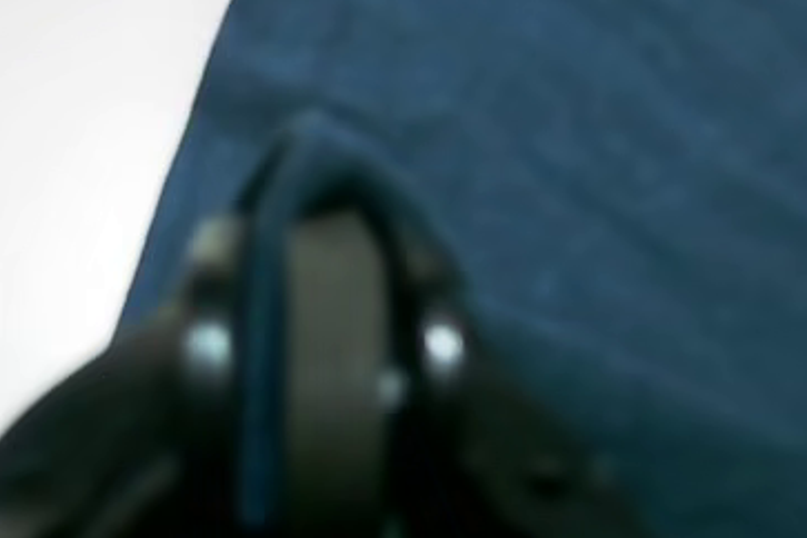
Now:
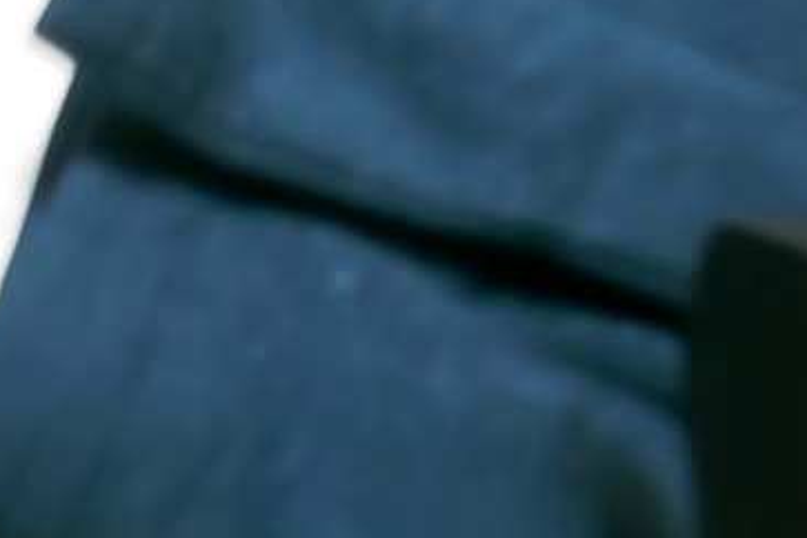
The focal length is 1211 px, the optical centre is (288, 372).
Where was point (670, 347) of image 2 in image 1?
out of view
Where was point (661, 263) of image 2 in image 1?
out of view
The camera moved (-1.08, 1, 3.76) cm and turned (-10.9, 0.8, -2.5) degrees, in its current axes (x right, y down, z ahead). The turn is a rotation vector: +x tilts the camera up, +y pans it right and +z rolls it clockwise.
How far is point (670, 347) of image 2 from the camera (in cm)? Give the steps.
Same point in image 1: out of view, so can't triangulate
Estimated depth ≈ 13.5 cm
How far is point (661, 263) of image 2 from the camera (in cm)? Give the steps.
Same point in image 1: out of view, so can't triangulate
Estimated depth ≈ 13.2 cm
